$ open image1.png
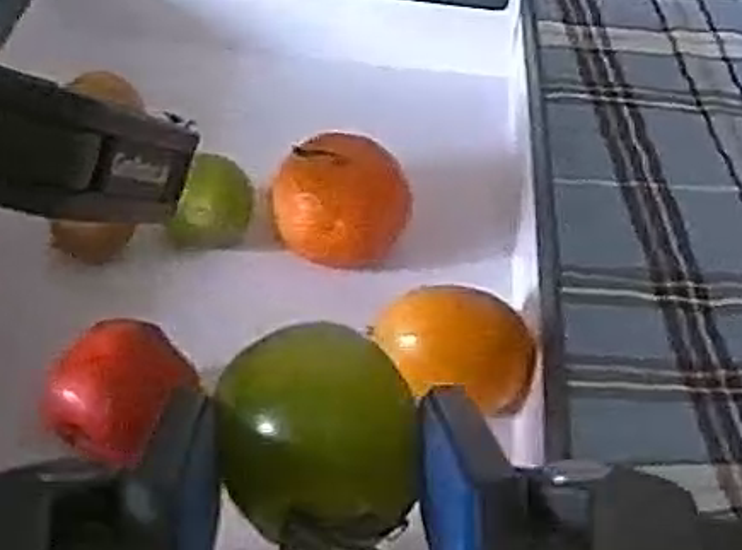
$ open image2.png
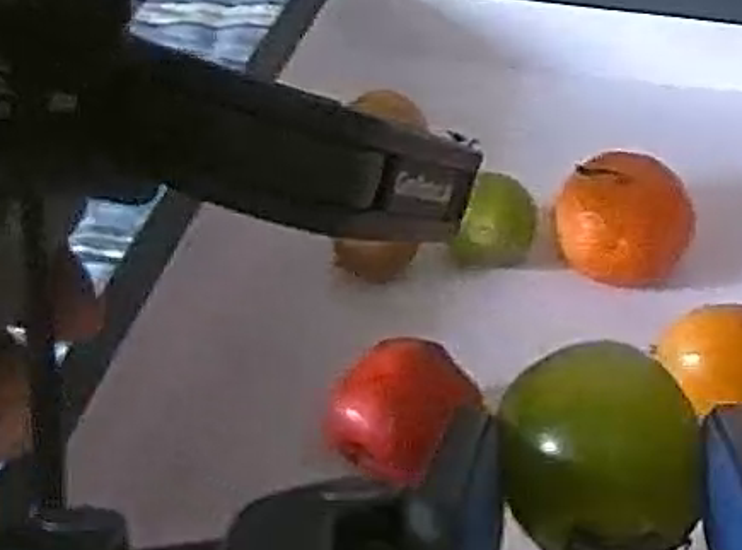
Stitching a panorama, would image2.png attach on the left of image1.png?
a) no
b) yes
b) yes
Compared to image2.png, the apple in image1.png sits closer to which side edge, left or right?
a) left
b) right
a) left
